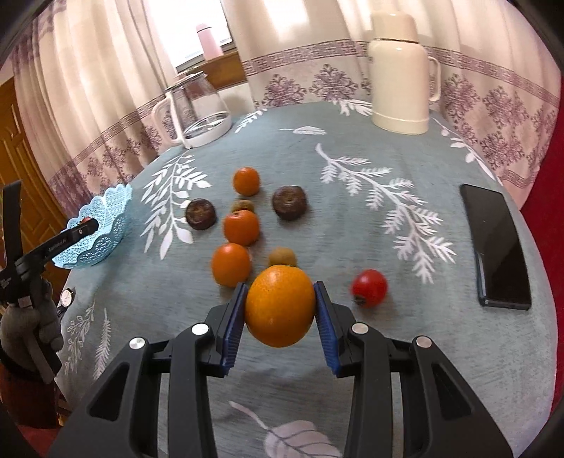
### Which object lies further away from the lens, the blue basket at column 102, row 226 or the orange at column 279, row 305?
The blue basket

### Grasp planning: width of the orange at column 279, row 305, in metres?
0.034 m

